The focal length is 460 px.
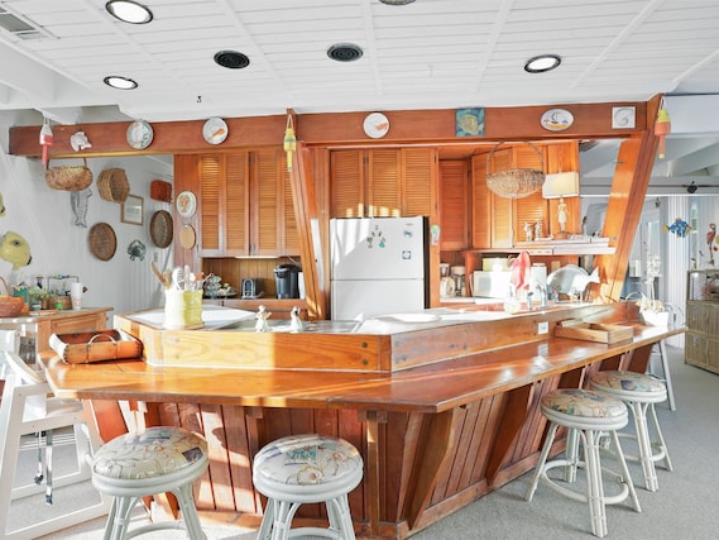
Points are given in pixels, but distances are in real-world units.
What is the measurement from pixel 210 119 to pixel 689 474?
13.6 ft

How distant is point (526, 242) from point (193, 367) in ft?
12.5

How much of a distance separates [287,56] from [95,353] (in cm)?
189

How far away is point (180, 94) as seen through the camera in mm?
3174

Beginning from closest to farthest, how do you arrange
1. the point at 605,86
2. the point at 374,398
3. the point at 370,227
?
the point at 374,398
the point at 605,86
the point at 370,227

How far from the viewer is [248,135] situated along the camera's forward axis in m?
3.60

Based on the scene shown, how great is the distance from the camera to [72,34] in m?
2.30

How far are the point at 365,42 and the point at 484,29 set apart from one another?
603mm

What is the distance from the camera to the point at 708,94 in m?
3.37

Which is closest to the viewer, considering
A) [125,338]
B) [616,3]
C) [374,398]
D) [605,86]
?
[374,398]

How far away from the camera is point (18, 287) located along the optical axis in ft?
12.7

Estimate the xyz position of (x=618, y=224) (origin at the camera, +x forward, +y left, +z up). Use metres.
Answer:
(3.69, -2.07, 0.36)

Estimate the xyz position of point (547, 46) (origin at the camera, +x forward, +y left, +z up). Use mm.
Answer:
(2479, -1011, 1202)

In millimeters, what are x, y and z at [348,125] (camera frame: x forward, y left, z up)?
(3536, 88, 1109)

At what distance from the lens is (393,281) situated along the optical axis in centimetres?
455

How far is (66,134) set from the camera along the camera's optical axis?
12.5 ft

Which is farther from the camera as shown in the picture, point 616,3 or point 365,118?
point 365,118

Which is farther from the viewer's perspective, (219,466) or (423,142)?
(423,142)

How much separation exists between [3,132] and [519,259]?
14.2 feet

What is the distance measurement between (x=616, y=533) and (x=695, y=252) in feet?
20.4

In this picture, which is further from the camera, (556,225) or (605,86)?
(556,225)

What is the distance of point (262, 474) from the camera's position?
1.59 metres

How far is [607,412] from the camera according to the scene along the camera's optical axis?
2234mm
